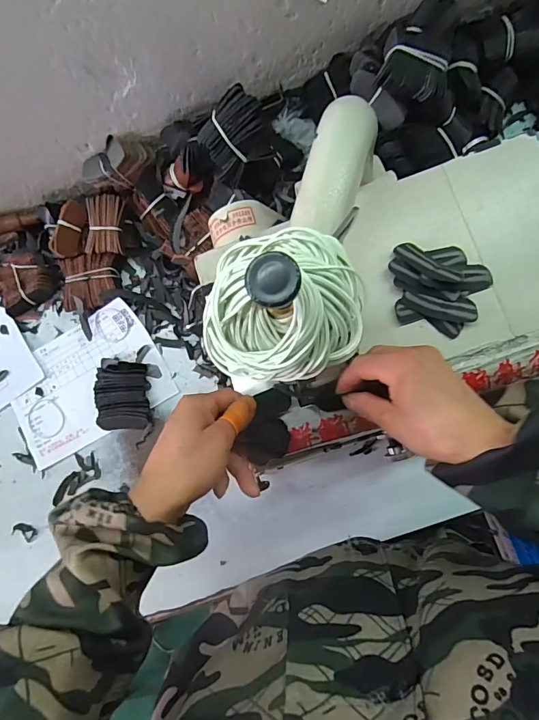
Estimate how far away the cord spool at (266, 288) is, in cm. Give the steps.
Opposite edges: (284, 228), (284, 383)
Actual span ≈ 7.2 cm
Span in pixels = 383 − 228 = 155 px
Focal length ≈ 420 px
Depth = focal length × actual span ÷ span in pixels = 420 × 7.2 ÷ 155 = 19.5 cm
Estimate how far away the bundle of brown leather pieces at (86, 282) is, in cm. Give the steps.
Opposite edges: (58, 262), (121, 262)
Actual span ≈ 8.3 cm
Span in pixels = 121 − 58 = 63 px
Depth = focal length × actual span ÷ span in pixels = 420 × 8.3 ÷ 63 = 55.3 cm
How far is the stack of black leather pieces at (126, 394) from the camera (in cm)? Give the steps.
Opposite edges: (116, 358), (116, 430)
Actual span ≈ 9.2 cm
Span in pixels = 430 − 358 = 72 px
Depth = focal length × actual span ÷ span in pixels = 420 × 9.2 ÷ 72 = 53.7 cm
